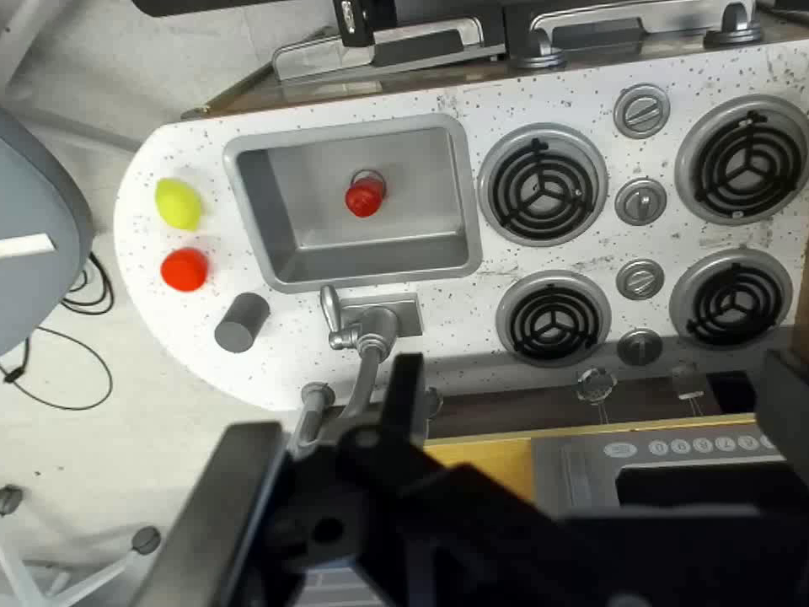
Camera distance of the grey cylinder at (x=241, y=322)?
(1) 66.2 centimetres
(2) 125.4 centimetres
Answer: (1) 66.2 centimetres
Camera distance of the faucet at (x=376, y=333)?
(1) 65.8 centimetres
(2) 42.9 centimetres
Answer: (1) 65.8 centimetres
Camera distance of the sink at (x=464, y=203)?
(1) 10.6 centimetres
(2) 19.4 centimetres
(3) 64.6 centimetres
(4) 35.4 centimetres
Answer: (3) 64.6 centimetres
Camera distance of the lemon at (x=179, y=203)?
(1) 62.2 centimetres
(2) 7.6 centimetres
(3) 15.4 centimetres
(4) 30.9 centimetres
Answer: (1) 62.2 centimetres
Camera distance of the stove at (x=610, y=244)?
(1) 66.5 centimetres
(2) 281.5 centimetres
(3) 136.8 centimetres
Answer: (1) 66.5 centimetres
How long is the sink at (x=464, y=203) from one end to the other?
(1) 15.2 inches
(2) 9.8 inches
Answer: (2) 9.8 inches
